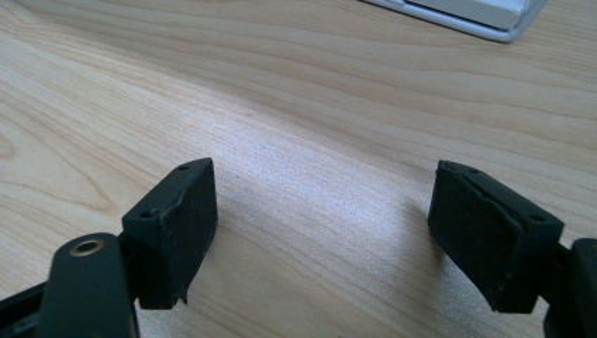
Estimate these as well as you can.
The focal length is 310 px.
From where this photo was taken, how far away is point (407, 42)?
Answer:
5.7 inches
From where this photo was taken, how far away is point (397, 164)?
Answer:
4.5 inches
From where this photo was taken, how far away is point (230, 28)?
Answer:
5.9 inches
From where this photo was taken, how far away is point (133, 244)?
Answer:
2.4 inches
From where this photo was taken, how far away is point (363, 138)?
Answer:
4.7 inches
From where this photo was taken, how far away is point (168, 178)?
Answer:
3.0 inches
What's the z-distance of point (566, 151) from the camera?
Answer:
4.6 inches
